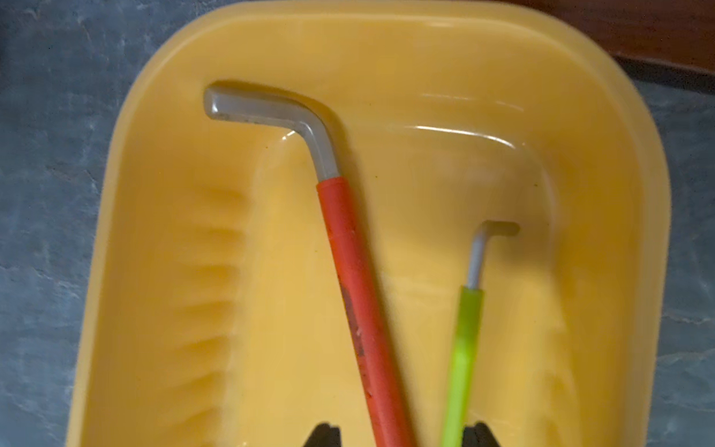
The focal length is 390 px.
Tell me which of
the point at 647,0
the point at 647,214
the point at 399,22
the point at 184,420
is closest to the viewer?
the point at 647,214

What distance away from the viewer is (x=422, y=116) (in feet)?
0.52

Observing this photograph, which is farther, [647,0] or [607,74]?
[647,0]

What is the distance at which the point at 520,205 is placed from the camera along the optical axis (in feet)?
0.48

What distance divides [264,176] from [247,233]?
26 mm

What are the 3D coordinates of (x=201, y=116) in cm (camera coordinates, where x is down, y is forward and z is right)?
(-3.7, 15.3, -5.7)

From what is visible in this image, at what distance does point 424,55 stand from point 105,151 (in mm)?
191

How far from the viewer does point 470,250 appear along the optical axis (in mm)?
153

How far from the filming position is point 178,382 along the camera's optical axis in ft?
0.54

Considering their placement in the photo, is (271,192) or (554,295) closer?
(554,295)

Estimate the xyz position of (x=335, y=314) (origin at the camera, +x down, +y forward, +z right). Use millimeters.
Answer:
(38, 173, -9)

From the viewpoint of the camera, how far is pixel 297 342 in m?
0.18

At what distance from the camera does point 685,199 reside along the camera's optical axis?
13.2 cm

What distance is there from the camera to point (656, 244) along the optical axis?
83 millimetres

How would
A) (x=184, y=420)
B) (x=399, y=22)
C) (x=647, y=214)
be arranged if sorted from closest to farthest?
(x=647, y=214), (x=399, y=22), (x=184, y=420)

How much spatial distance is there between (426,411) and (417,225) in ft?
0.24

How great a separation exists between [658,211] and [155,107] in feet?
0.50

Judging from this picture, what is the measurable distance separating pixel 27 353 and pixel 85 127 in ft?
0.41

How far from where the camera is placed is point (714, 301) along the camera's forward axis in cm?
12.8

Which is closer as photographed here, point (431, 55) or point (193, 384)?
point (431, 55)

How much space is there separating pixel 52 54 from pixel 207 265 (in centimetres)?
17.0

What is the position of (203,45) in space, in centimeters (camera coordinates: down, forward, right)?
(-5.3, 13.1, -4.9)

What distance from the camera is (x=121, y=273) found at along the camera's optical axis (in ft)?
0.46
